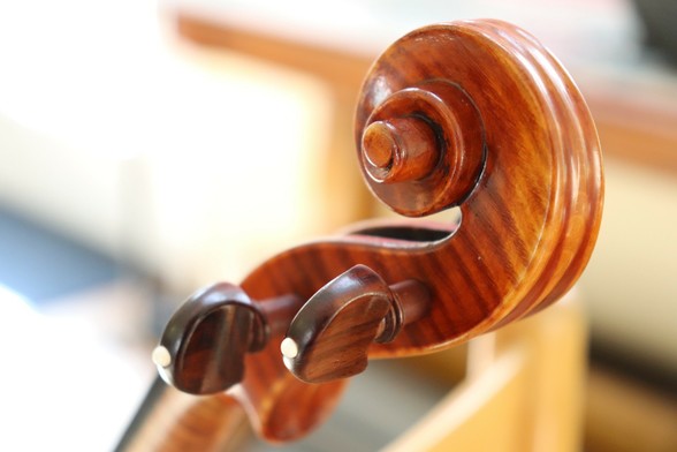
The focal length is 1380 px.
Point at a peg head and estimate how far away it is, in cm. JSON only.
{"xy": [210, 340], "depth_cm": 26.8}
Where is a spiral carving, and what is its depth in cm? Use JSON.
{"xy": [423, 148], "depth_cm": 24.7}
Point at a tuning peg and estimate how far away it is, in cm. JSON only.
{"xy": [349, 323], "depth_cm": 24.0}
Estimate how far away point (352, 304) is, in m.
0.239
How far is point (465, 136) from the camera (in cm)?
24.8
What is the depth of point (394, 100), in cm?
25.4
